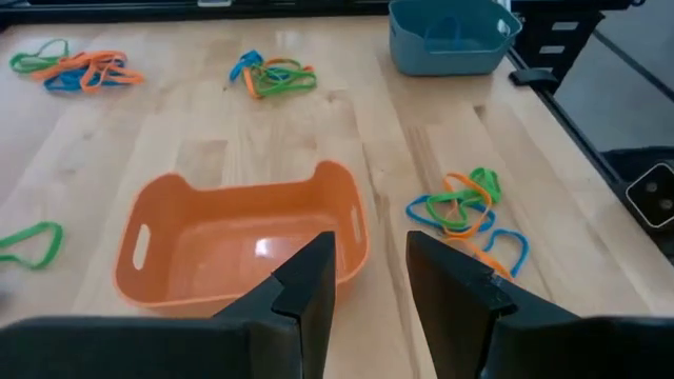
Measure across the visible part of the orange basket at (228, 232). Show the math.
Real size ≈ 15.6 cm
Edge pixels: (119, 250), (366, 230)
Apparent size = sqrt((366 - 119)^2 + (250 - 230)^2) = 248 px
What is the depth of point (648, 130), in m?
1.68
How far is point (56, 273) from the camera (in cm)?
26.0
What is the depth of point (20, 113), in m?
0.38
